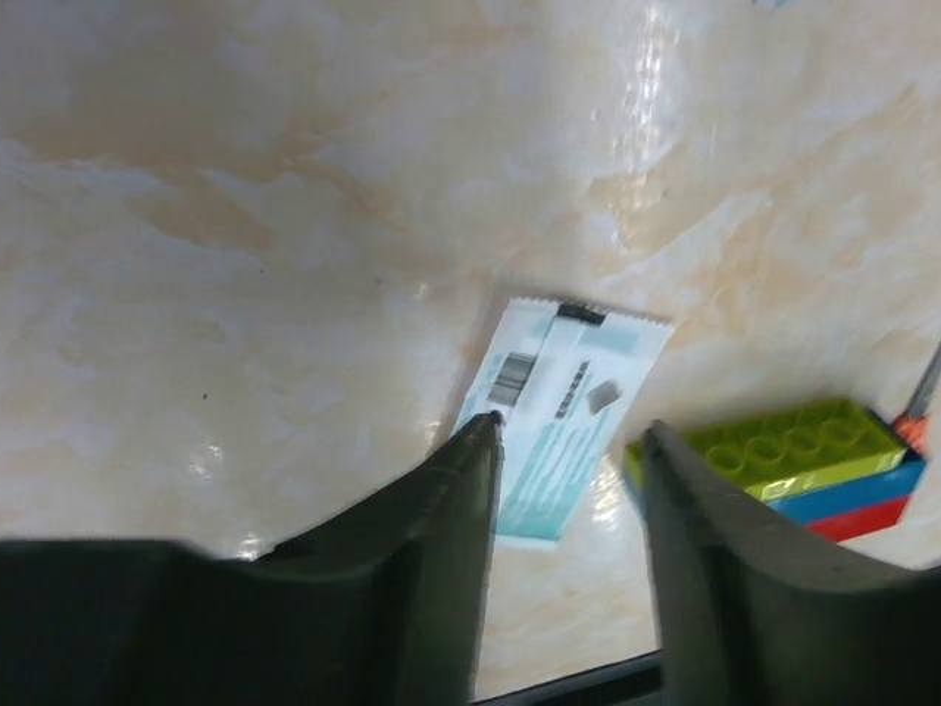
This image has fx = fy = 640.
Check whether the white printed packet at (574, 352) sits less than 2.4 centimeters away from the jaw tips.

nope

